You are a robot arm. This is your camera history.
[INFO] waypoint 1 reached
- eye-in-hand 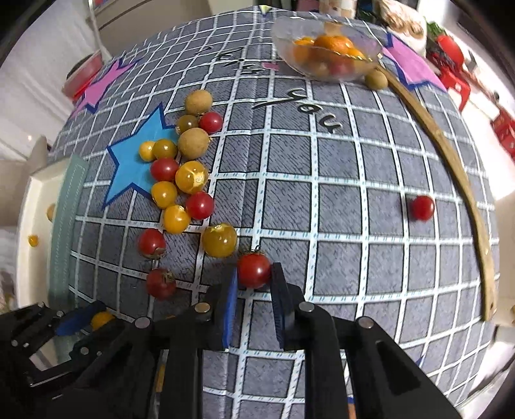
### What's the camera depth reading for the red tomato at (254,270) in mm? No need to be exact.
Roughly 114 mm.

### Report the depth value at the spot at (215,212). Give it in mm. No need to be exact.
146 mm or so.

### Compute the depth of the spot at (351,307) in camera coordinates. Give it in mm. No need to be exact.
Around 116 mm.

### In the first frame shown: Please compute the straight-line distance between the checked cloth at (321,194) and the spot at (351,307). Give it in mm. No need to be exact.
That's roughly 85 mm.

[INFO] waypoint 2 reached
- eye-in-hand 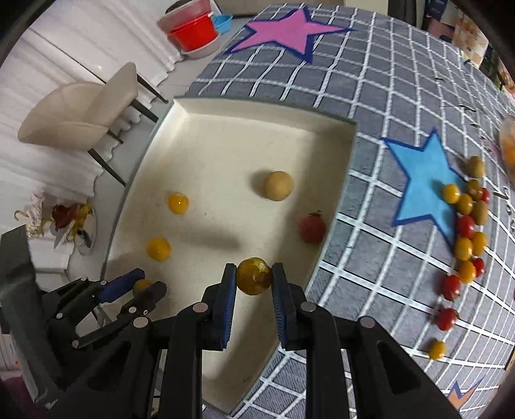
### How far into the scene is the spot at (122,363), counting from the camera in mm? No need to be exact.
I'd say 45 mm.

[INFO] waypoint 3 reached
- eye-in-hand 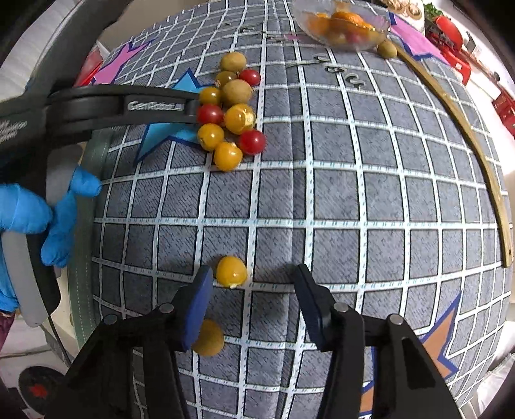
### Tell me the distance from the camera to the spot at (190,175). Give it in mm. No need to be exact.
Looks like 154 mm.

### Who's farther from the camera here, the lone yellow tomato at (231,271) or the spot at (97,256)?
I think the spot at (97,256).

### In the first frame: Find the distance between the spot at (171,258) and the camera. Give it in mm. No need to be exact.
It's 142 mm away.

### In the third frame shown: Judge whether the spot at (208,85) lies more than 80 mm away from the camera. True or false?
True.

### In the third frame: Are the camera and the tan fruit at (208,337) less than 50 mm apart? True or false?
False.

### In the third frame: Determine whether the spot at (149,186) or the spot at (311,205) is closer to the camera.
That would be the spot at (311,205).

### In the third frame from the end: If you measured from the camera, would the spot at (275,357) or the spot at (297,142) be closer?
Closer: the spot at (275,357)

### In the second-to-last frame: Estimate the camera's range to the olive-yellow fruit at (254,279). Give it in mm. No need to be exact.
The olive-yellow fruit at (254,279) sits about 111 mm away.

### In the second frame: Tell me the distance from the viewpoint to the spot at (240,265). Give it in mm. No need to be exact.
Depth: 117 mm.

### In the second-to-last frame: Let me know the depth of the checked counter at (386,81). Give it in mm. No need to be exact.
Close to 159 mm.

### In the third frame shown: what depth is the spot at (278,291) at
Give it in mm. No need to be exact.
Maybe 126 mm.

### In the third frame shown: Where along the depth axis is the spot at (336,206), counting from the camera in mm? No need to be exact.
Roughly 129 mm.

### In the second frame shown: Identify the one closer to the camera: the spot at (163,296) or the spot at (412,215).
The spot at (412,215), it seems.

